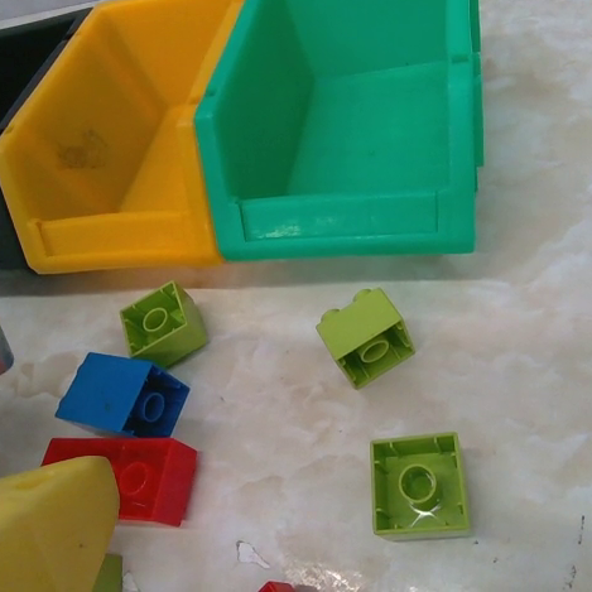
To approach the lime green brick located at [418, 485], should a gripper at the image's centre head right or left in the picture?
Right.

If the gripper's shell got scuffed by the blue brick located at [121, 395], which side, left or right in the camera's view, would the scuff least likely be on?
Right.

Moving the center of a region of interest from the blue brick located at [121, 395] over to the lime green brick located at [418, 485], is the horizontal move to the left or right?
Right.

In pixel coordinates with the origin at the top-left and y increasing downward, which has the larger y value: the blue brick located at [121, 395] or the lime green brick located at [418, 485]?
The lime green brick.

